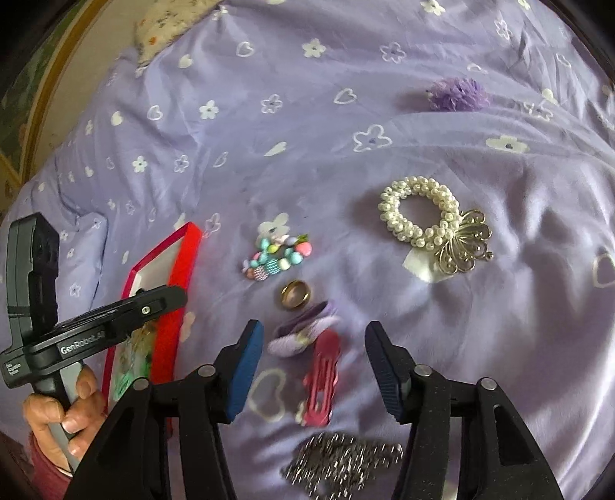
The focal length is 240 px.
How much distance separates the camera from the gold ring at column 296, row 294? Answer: 175mm
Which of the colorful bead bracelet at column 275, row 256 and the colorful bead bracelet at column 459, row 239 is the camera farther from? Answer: the colorful bead bracelet at column 275, row 256
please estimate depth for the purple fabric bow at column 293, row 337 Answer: 135mm
